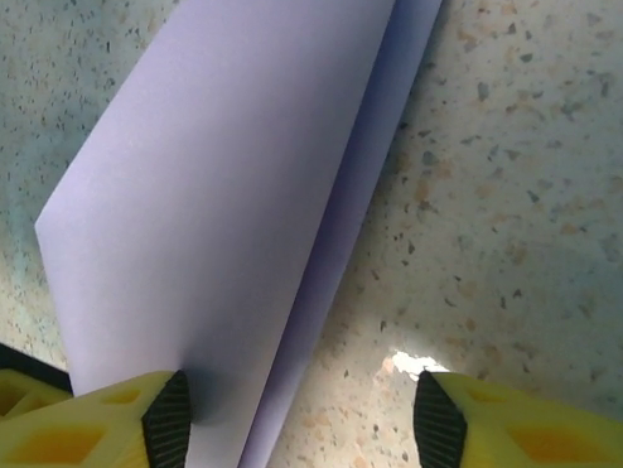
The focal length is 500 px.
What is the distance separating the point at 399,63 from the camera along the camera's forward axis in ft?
0.311

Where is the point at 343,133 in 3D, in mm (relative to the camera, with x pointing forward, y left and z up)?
(93, -6, 19)

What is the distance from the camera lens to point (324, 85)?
0.089 metres

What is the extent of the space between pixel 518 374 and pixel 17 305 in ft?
0.768

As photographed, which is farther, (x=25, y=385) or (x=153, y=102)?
(x=25, y=385)

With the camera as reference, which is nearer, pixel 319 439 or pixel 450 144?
pixel 450 144

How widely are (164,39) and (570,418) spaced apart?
0.087 meters

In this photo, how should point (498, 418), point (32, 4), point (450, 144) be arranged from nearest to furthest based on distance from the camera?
point (498, 418), point (450, 144), point (32, 4)

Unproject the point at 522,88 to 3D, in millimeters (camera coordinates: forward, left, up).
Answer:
(86, -37, 25)

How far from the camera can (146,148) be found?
0.280ft

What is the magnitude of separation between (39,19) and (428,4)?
0.554 feet

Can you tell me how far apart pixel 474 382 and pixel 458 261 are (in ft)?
0.076

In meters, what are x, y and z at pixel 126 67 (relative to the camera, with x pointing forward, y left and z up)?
(0.157, 0.060, 0.054)

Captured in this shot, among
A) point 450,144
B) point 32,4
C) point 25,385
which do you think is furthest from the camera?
point 32,4

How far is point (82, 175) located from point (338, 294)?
0.061m

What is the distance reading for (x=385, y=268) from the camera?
107mm

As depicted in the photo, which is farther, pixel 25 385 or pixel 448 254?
pixel 25 385

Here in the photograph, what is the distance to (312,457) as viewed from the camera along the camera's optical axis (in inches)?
5.05

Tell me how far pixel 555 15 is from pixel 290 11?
0.044m

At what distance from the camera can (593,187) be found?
3.20 inches

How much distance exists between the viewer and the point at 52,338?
0.217 metres

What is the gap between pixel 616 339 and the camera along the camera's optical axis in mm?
83

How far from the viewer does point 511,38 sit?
8.5 cm
